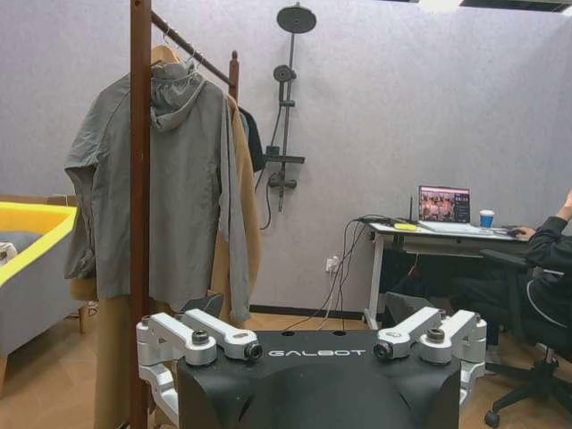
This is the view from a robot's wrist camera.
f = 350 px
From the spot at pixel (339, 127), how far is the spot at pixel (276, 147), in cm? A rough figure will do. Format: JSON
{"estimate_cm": 45}
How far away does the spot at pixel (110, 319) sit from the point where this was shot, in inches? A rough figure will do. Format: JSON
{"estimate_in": 42}
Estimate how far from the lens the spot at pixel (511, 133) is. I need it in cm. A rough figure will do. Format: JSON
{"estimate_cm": 237}
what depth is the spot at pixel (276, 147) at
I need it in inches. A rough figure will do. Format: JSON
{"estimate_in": 91}
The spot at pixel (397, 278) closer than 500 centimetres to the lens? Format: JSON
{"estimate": true}
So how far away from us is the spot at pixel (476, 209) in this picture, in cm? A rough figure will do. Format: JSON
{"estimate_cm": 244}
